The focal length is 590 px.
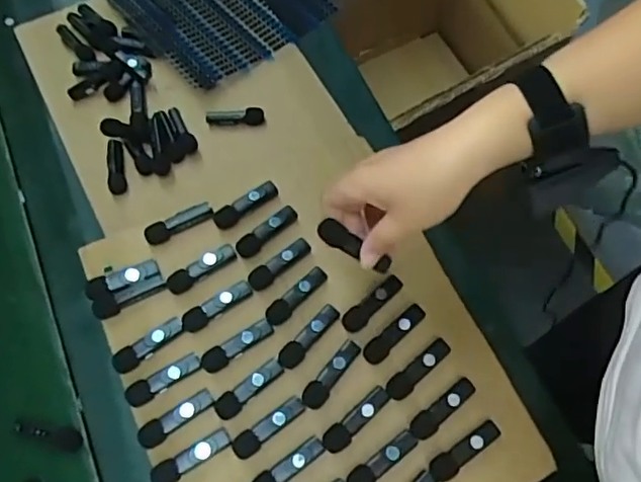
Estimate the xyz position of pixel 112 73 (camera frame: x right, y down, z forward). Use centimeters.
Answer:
(-23.7, -19.1, 66.9)

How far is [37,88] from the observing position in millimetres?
680

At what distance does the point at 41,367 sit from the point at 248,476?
0.245m

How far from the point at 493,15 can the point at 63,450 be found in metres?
1.070

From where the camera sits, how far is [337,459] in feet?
1.522

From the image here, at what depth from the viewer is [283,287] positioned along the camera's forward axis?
0.523 meters

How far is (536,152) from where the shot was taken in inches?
15.12

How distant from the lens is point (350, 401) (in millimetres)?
481

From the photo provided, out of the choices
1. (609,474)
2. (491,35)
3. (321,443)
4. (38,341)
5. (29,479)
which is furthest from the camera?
(491,35)

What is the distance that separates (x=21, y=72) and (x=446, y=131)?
536 millimetres

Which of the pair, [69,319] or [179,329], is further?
[69,319]

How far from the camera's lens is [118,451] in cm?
54.4

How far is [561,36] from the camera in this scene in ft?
2.764

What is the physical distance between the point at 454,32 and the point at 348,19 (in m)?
0.250

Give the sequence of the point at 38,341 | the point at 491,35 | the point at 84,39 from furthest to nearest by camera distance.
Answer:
the point at 491,35
the point at 84,39
the point at 38,341

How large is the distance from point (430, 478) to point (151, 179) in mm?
408

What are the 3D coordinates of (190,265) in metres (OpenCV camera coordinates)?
(-0.115, 0.022, 0.520)

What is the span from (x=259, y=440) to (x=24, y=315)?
0.286 meters

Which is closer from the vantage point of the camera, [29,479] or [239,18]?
[29,479]

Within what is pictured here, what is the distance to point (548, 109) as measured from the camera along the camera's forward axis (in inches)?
14.29

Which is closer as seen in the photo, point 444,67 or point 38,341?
point 38,341

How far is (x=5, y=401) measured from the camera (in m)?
0.551

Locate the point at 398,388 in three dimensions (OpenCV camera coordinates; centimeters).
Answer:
(6.5, 12.2, 48.7)
